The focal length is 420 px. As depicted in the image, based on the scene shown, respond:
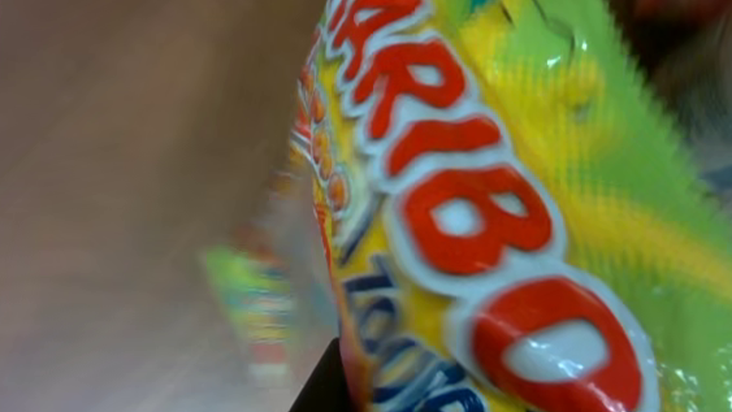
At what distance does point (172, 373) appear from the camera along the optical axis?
7.66 inches

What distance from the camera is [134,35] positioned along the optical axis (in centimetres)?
22.3

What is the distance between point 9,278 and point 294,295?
14.9cm

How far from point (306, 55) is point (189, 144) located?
2.88 inches

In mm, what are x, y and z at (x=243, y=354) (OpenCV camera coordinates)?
(-55, 67, 191)

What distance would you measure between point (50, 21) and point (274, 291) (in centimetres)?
19.8

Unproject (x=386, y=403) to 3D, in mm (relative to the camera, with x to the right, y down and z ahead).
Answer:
(3, 29, 61)

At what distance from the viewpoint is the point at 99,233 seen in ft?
0.687

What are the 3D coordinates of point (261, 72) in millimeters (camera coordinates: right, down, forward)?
(-52, -67, 210)

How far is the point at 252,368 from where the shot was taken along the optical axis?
19.0 centimetres

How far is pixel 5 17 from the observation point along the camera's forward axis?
23.5cm

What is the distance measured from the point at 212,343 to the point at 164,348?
0.024 m

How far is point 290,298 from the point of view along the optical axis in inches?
7.56

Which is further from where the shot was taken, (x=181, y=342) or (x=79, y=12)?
(x=79, y=12)

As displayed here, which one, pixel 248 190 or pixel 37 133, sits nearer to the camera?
pixel 248 190

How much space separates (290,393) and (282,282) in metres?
0.048

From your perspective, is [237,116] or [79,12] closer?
[237,116]

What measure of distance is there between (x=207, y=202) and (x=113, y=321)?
0.238 feet

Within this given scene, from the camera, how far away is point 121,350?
0.199 m

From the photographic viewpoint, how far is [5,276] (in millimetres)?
213

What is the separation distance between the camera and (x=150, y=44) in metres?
0.221
